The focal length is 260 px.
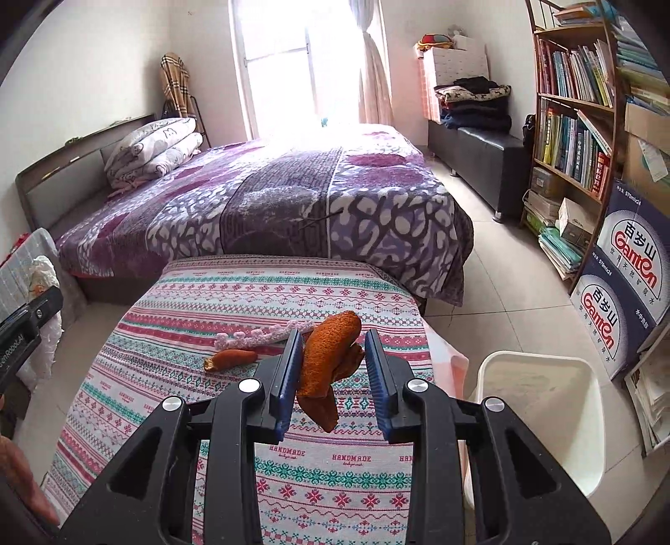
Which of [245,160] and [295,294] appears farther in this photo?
[245,160]

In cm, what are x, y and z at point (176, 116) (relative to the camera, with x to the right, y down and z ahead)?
(-148.4, -146.8, 174.0)

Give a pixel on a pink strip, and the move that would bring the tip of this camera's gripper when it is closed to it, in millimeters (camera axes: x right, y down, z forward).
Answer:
[262,336], offset (-105, 52, 223)

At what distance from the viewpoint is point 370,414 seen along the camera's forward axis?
260 millimetres

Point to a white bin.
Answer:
[586, 461]

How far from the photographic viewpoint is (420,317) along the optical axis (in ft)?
1.253

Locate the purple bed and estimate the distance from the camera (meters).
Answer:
(272, 206), 0.550 meters

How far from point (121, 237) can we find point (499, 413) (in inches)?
38.09

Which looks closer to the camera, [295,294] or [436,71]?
[295,294]

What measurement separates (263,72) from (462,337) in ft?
9.007

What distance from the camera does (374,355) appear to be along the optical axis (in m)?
0.096

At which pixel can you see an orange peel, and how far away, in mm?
(329, 361), 103 mm

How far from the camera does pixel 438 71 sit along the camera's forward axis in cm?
132.5

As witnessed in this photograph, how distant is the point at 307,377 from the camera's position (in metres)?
0.098

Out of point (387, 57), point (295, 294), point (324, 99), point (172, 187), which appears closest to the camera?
point (295, 294)

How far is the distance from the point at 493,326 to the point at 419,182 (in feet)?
1.488

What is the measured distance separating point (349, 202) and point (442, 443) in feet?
1.679

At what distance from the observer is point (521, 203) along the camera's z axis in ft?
3.151

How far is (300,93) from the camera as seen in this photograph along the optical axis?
2061 millimetres

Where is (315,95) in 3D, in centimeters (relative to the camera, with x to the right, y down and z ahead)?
(-19.4, -171.2, 204.8)

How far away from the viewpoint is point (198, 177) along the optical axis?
0.971 meters

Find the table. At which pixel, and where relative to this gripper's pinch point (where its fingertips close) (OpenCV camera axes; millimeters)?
(230, 395), offset (-33, 1, -61)
